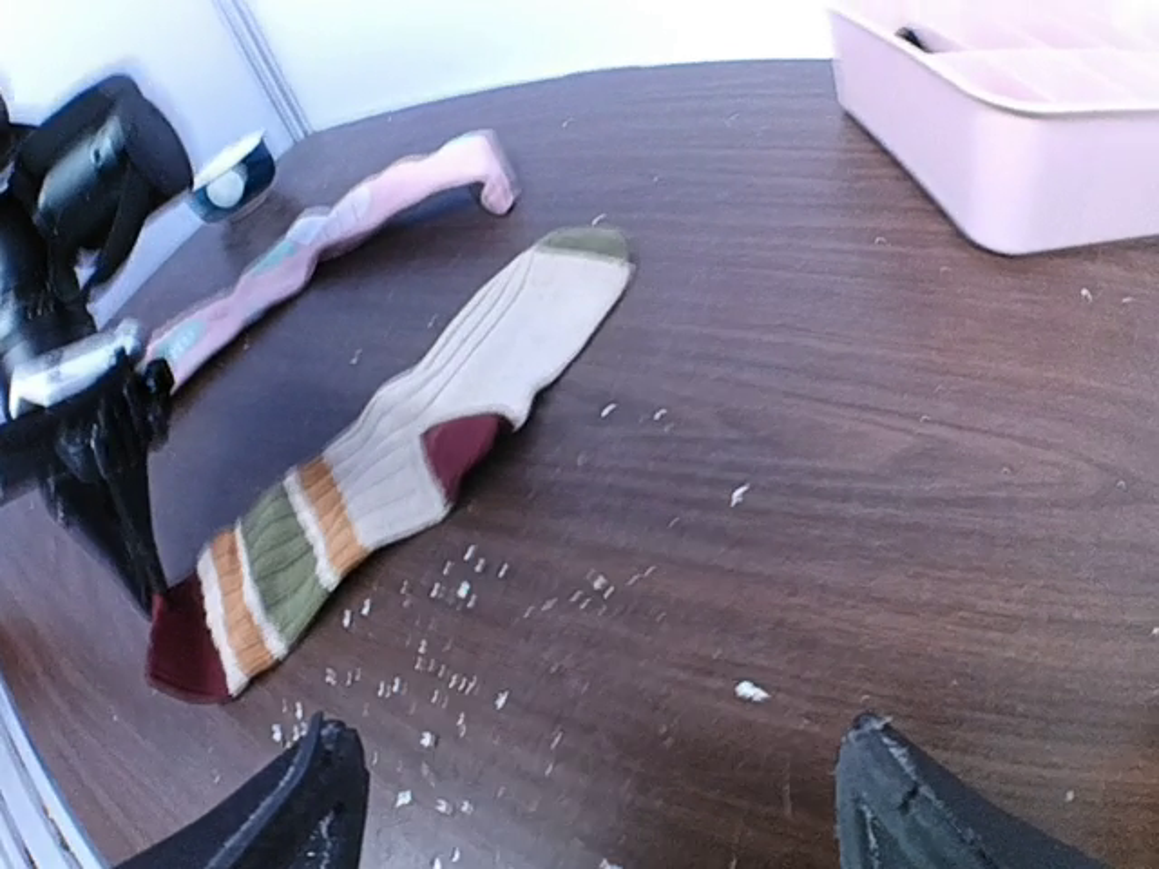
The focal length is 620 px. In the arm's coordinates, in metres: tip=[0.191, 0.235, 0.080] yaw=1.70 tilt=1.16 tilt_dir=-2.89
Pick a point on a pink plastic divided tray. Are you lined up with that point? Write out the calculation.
Pink plastic divided tray: at (1020, 113)
Where the gripper would land if lowered vertically: (675, 805)
Error right in the image: about 0.180 m
Error up in the image: about 0.189 m
Image right, in the arm's axes = (cos(yaw), sin(yaw)) = (cos(1.70), sin(1.70)) = (-0.129, 0.992)
Image up, in the arm's axes = (-sin(yaw), cos(yaw)) = (-0.992, -0.129)
Move = error right * image right + error up * image up = 0.180 * (-0.129, 0.992) + 0.189 * (-0.992, -0.129) = (-0.211, 0.154) m
New position = tip + move = (0.191, 0.235) + (-0.211, 0.154) = (-0.020, 0.389) m
Distance to move = sqrt((-0.211)^2 + 0.154^2) = 0.261 m
Lined up (within 0.02 m)? 0.261 >= 0.02, so no
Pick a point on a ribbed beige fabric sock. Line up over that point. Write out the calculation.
Ribbed beige fabric sock: at (384, 480)
Where the gripper would land if lowered vertically: (675, 805)
Error right in the image: about -0.106 m
Error up in the image: about 0.128 m
Image right, in the arm's axes = (cos(yaw), sin(yaw)) = (cos(1.70), sin(1.70)) = (-0.129, 0.992)
Image up, in the arm's axes = (-sin(yaw), cos(yaw)) = (-0.992, -0.129)
Move = error right * image right + error up * image up = -0.106 * (-0.129, 0.992) + 0.128 * (-0.992, -0.129) = (-0.113, -0.122) m
New position = tip + move = (0.191, 0.235) + (-0.113, -0.122) = (0.078, 0.113) m
Distance to move = sqrt((-0.113)^2 + (-0.122)^2) = 0.166 m
Lined up before the move (within 0.02 m)? 0.166 >= 0.02, so no
